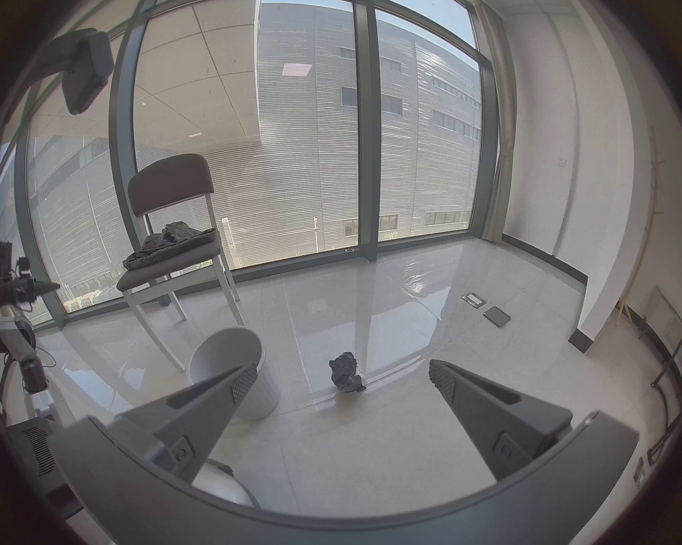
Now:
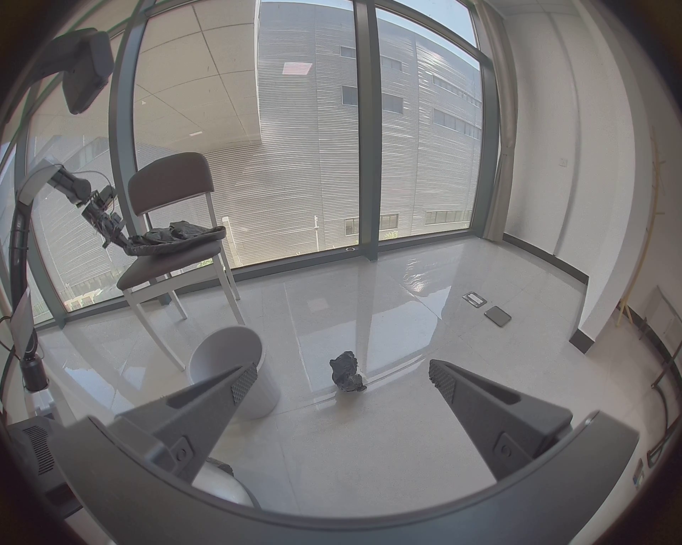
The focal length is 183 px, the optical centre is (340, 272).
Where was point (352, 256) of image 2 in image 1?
[351, 257]
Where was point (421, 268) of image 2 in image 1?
[420, 269]
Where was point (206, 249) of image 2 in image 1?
[206, 251]
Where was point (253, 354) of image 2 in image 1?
[253, 355]
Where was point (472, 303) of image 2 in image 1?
[471, 304]
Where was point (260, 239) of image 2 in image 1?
[260, 240]
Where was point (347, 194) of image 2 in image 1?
[346, 195]
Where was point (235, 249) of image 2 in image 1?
[234, 251]
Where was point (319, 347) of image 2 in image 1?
[318, 348]
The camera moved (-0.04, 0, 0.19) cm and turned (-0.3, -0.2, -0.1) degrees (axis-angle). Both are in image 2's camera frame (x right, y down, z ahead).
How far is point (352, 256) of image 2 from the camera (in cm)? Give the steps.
In image 1: (351, 257)
Lens distortion: small
Corrected for the turn = (351, 257) rotated by (0.3, 0.2, 0.1) degrees = (352, 256)
Disparity in x = 352 - 352 = 0 px, too small to triangulate
Depth: about 137.5 cm
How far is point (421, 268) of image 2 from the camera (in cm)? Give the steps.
In image 1: (420, 269)
Lens distortion: small
Corrected for the turn = (420, 269) rotated by (0.3, 0.2, 0.1) degrees = (421, 268)
Disparity in x = 421 - 421 = 0 px, too small to triangulate
Depth: about 122.9 cm
